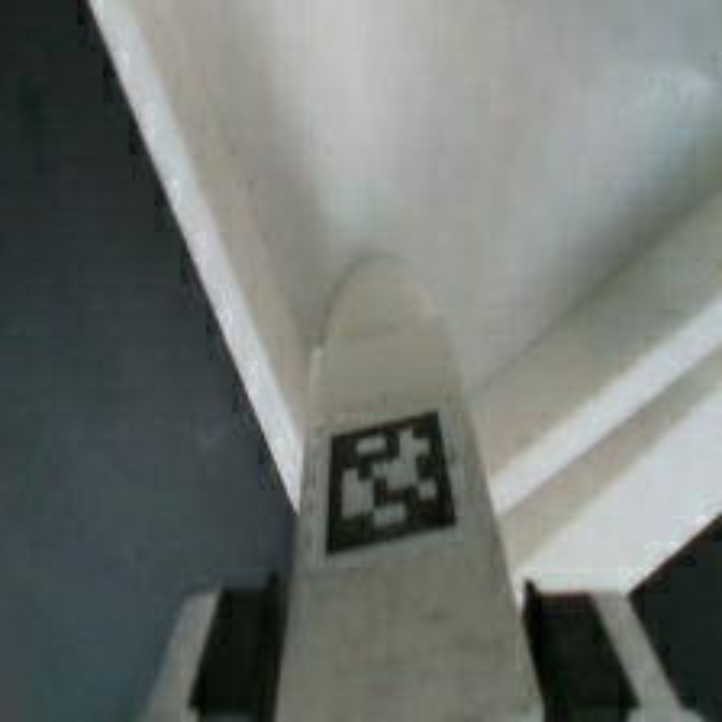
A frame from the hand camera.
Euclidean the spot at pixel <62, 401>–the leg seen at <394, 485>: 114 millimeters
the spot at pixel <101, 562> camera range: 161 millimeters
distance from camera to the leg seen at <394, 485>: 80 millimeters
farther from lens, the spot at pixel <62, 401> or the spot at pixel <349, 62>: the spot at pixel <62, 401>
